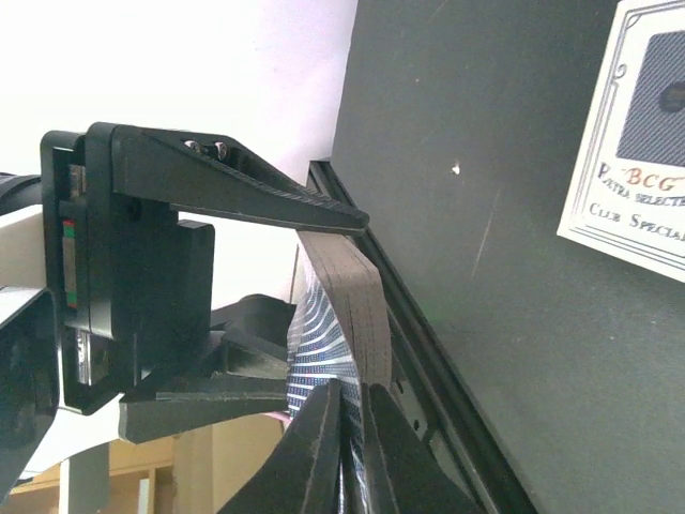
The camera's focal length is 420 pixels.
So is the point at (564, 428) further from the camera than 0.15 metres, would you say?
yes

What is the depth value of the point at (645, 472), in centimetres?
16.4 centimetres

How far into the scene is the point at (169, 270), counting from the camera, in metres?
0.159 metres

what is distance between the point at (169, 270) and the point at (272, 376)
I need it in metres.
0.062 metres

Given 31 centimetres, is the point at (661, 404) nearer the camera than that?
yes

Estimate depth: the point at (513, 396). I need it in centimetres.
23.4 centimetres

